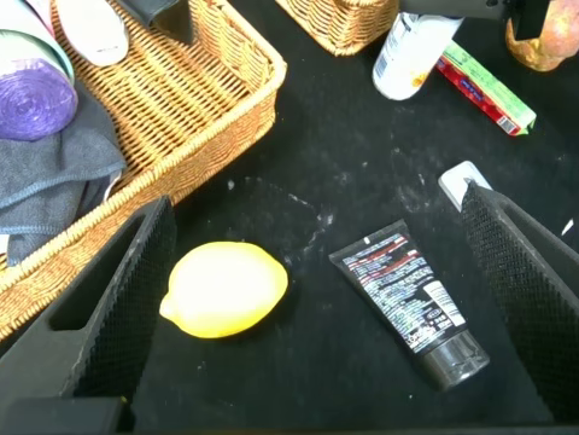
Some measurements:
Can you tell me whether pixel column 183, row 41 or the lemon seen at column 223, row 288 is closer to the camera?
the lemon seen at column 223, row 288
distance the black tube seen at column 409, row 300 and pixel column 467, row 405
approx. 3.8 in
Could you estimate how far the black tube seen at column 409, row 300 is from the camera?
approx. 11.6 in
